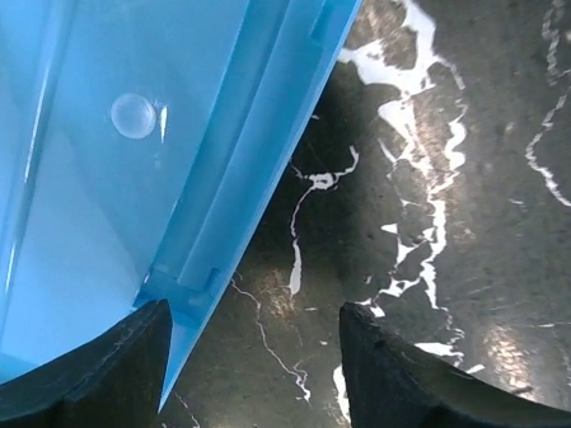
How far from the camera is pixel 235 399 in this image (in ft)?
0.578

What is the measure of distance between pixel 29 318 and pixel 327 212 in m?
0.102

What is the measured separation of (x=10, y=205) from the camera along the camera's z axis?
140 mm

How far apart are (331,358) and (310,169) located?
68mm

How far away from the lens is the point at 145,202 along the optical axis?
0.139 meters

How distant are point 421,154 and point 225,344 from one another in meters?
0.089

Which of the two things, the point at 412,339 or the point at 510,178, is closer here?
the point at 510,178

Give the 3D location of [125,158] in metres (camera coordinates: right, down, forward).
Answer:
(-0.044, -0.015, 0.134)

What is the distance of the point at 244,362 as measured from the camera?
17.0 centimetres

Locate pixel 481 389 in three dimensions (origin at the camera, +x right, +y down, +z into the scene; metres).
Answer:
(0.033, 0.030, 0.083)

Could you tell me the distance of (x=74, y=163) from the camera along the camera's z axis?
135mm

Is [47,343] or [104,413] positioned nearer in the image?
[104,413]

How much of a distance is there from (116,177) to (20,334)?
69mm

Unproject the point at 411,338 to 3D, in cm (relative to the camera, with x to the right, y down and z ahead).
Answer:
(4.2, 4.2, 16.5)

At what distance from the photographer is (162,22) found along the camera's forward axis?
0.122 metres

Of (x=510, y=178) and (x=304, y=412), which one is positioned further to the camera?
(x=304, y=412)

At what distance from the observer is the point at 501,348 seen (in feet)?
0.545

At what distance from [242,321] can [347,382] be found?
0.147 ft

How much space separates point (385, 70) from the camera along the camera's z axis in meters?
0.135

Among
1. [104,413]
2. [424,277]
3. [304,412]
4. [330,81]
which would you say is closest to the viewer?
[104,413]

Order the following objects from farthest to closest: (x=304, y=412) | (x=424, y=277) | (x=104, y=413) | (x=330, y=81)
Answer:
(x=304, y=412) → (x=424, y=277) → (x=330, y=81) → (x=104, y=413)

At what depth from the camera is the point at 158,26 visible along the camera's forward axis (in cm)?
12.2

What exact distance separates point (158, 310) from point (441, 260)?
86mm
